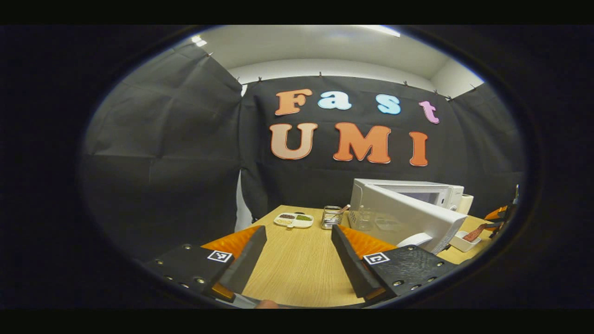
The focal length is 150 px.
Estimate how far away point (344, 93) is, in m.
0.924
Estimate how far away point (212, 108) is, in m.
0.831
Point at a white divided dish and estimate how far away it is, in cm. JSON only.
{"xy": [291, 223], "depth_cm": 57.3}
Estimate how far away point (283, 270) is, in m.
0.269
